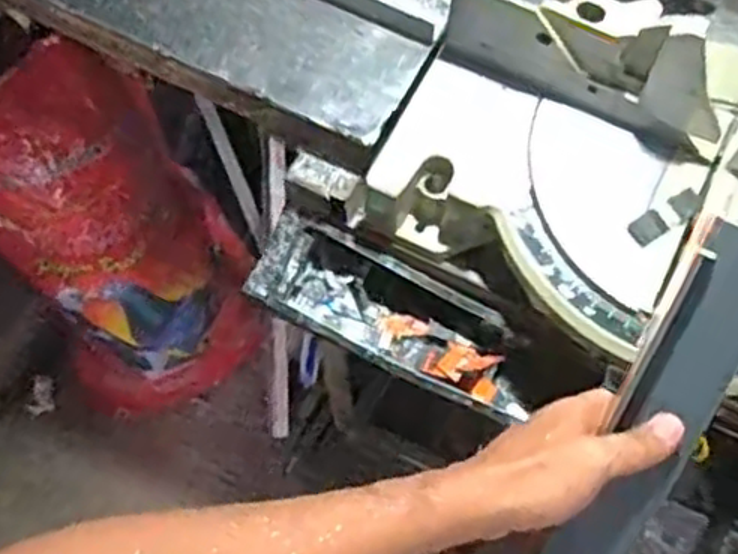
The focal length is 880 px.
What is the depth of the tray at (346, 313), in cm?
71.6
